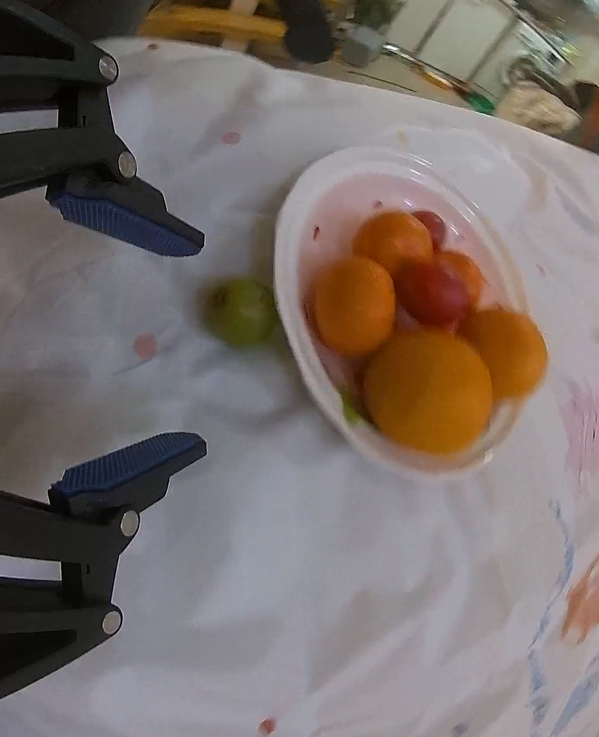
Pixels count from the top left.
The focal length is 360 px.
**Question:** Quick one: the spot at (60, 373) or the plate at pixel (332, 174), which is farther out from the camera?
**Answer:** plate at pixel (332, 174)

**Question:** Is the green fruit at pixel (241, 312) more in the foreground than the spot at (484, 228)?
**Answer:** yes

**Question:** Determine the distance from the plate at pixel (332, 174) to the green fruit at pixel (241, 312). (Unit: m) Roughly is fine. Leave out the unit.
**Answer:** 0.10

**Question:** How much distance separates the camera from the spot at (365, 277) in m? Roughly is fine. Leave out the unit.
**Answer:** 0.15

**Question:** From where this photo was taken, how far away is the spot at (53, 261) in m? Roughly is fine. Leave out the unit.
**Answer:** 0.12

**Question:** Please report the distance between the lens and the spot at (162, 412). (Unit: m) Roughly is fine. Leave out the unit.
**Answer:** 0.14

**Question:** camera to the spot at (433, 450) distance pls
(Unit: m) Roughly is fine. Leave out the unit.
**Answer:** 0.15

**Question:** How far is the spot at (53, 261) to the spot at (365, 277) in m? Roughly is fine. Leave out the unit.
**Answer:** 0.14

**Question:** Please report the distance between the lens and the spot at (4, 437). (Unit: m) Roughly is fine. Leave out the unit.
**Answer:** 0.10

